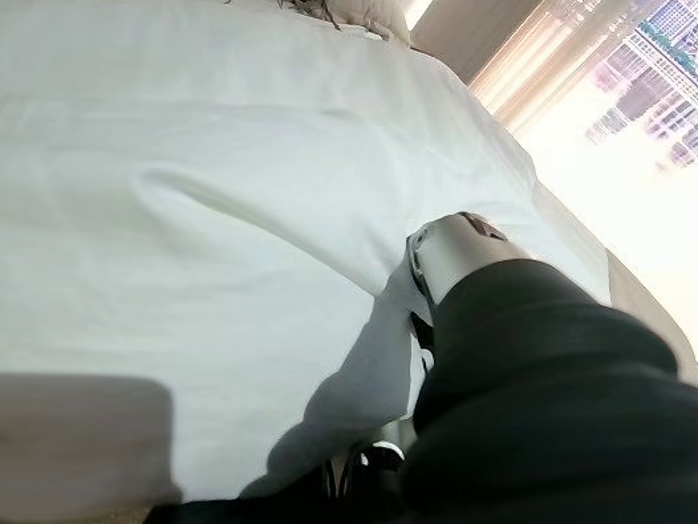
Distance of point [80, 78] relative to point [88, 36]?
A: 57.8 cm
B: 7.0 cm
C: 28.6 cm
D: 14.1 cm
B
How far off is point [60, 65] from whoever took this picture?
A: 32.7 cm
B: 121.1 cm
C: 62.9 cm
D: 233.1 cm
A
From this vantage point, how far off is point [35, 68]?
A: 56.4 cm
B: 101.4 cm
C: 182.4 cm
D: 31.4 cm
D
